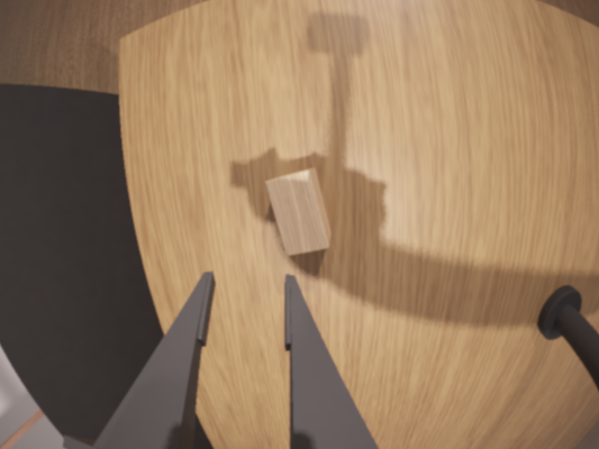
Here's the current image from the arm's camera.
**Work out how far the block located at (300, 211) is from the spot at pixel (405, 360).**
around 0.272 metres

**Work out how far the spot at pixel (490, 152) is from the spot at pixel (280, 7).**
around 0.296 metres

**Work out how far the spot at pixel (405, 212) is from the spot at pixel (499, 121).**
around 0.165 metres

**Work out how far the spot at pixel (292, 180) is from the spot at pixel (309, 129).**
around 0.075 metres

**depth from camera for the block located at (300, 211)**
around 0.257 metres

